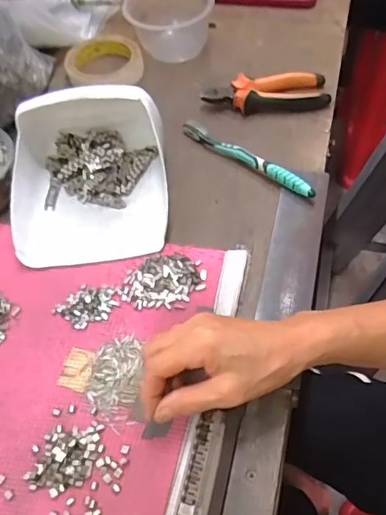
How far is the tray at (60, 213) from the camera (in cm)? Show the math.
Edges: (87, 85), (87, 264)
Real size across the view ≈ 18.1 cm
Size in pixels = 264 - 85 = 179 px
Focal length ≈ 500 px
Depth = focal length · real size / size in pixels = 500 · 18.1 / 179 = 50.6 cm
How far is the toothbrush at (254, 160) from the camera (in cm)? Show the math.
Edges: (183, 125), (316, 194)
Real size across the view ≈ 16.6 cm
Size in pixels = √((316 - 183)² + (194 - 125)²) = 150 px
Depth = focal length · real size / size in pixels = 500 · 16.6 / 150 = 55.3 cm
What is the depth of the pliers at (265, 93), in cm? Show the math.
Edges: (200, 98), (329, 94)
Real size across the view ≈ 15.7 cm
Size in pixels = √((329 - 200)² + (98 - 94)²) = 129 px
Depth = focal length · real size / size in pixels = 500 · 15.7 / 129 = 60.9 cm
